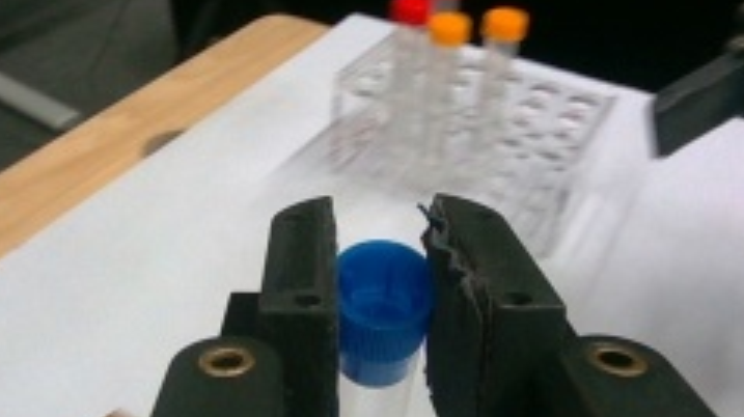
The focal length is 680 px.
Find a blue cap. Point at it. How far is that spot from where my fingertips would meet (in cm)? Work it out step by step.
Where the fingertips would meet: at (375, 279), depth ≈ 11.4 cm
Blue cap: at (384, 275), depth ≈ 9.7 cm
Ahead = object depth - fingertip depth = 9.7 - 11.4 = -1.7 cm
Right of the fingertips ≈ 0.0 cm
Down from the fingertips ≈ -0.2 cm
Straight-line distance = √(ahead² + right² + down²) = √((-1.7)² + 0.0² + (-0.2)²) = 1.7 cm
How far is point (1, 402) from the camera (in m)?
0.32
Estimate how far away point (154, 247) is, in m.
0.41
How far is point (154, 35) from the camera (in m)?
2.02
